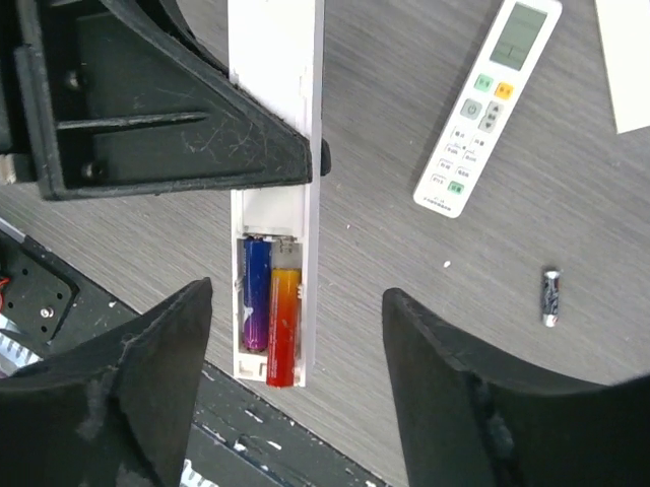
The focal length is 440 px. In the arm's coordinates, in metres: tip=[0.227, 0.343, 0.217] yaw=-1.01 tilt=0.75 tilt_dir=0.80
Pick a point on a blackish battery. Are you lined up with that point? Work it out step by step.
Blackish battery: pixel (551, 297)
Where the gripper would land if it went straight down: (301, 287)
Error right in the image ~ 0.146 m
Error up in the image ~ -0.047 m
Image right, in the arm's axes = (cos(yaw), sin(yaw)) = (cos(-1.01), sin(-1.01)) = (0.532, -0.847)
Image up, in the arm's axes = (-sin(yaw), cos(yaw)) = (0.847, 0.532)
Move = error right * image right + error up * image up = 0.146 * (0.532, -0.847) + (-0.047) * (0.847, 0.532) = (0.038, -0.149) m
Target = tip + move = (0.227, 0.343) + (0.038, -0.149) = (0.265, 0.194) m
Distance to move = sqrt(0.038**2 + (-0.149)**2) = 0.154 m
Lined up (within 0.02 m)? 0.154 >= 0.02, so no
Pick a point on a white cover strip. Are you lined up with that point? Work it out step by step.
White cover strip: pixel (632, 61)
Where the gripper would land if it went straight down: (301, 287)
Error right in the image ~ 0.178 m
Error up in the image ~ 0.116 m
Image right, in the arm's axes = (cos(yaw), sin(yaw)) = (cos(-1.01), sin(-1.01)) = (0.532, -0.847)
Image up, in the arm's axes = (-sin(yaw), cos(yaw)) = (0.847, 0.532)
Move = error right * image right + error up * image up = 0.178 * (0.532, -0.847) + 0.116 * (0.847, 0.532) = (0.193, -0.089) m
Target = tip + move = (0.227, 0.343) + (0.193, -0.089) = (0.420, 0.254) m
Distance to move = sqrt(0.193**2 + (-0.089)**2) = 0.213 m
Lined up (within 0.02 m)? 0.213 >= 0.02, so no
